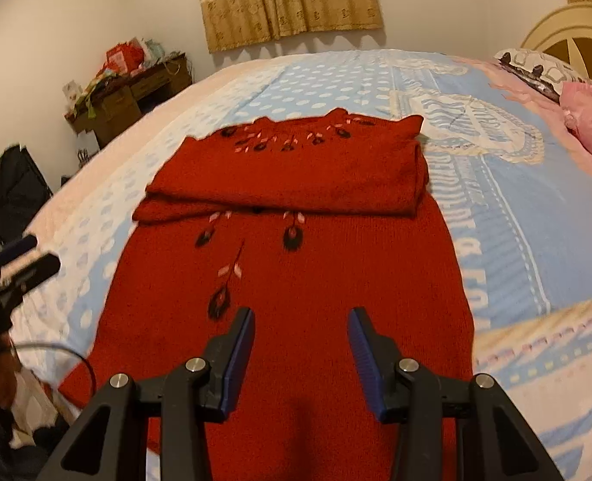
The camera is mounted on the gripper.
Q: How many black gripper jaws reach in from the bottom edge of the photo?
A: Two
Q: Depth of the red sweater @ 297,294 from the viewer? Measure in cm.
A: Its depth is about 20.4 cm.
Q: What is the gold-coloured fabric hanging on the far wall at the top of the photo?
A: A curtain
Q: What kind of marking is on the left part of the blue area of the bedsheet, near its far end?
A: White spots
